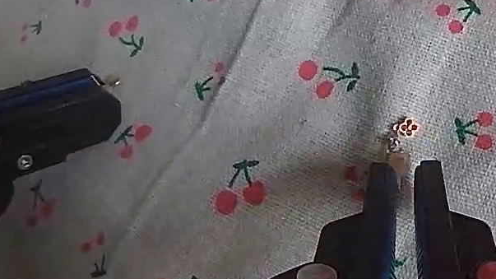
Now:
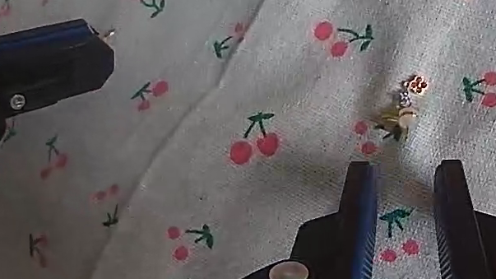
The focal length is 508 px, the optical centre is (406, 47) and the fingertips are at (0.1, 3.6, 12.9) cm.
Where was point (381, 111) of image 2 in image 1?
[371, 155]
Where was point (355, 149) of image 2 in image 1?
[345, 196]
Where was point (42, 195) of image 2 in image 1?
[29, 243]
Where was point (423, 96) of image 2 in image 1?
[413, 139]
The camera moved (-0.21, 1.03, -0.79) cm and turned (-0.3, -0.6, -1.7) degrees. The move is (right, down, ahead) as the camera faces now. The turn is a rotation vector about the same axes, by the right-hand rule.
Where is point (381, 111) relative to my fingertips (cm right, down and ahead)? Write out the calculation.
Same point in image 1: (371, 155)
Lens distortion: small
With the camera's turn undone = (371, 155) rotated by (0.3, 0.6, 1.7) degrees = (373, 151)
Shift in y = 151 - 111 = 40 px
Pixels from centre = 151 - 47 = 104 px
Depth = (focal length * move down - pixels from centre * move ahead) / shift = (508 * 1.03 - 104 * (-0.79)) / 40 = (523.24 - (-82.16)) / 40 = 605.4 / 40 = 15.1 cm
Right of the camera = (x - centre x) * depth / focal length = (381 - 406) * 15.1 / 508 = -0.7 cm
Down from the camera = (y - centre y) * depth / focal length = (111 - 47) * 15.1 / 508 = 1.9 cm
From the fingertips = (right, down, depth) - fingertips = (-0.7, 1.9, 15.1) - (0.1, 3.6, 12.9) = (-0.8, -1.7, 2.2) cm
Between the fingers? no
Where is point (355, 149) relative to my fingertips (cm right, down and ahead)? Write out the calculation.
Same point in image 1: (345, 196)
Lens distortion: too large to triangulate
Depth ~ 13.7 cm
Right of the camera = (x - centre x) * depth / focal length = (355 - 406) * 13.7 / 508 = -1.4 cm
Down from the camera = (y - centre y) * depth / focal length = (149 - 47) * 13.7 / 508 = 2.8 cm
From the fingertips = (right, down, depth) - fingertips = (-1.4, 2.8, 13.7) - (0.1, 3.6, 12.9) = (-1.5, -0.8, 0.8) cm
Between the fingers? maybe
